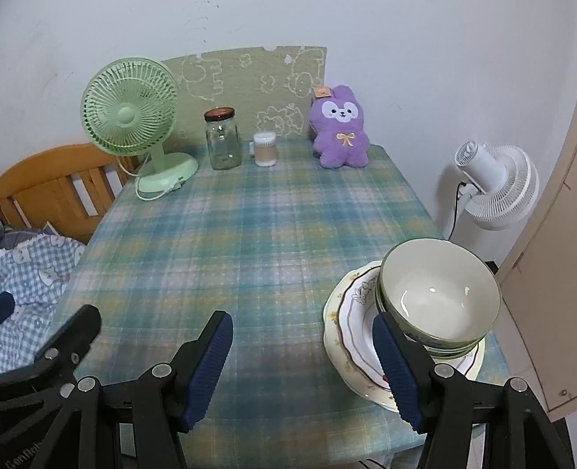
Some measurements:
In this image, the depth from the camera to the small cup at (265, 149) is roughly 61.4cm.
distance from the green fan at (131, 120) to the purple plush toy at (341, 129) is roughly 45.7cm
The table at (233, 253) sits 43.6cm from the camera.
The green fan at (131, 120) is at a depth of 42.7cm.
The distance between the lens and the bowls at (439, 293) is 25.5cm.
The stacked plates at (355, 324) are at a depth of 28.7cm.
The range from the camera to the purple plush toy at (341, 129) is 59.7cm.
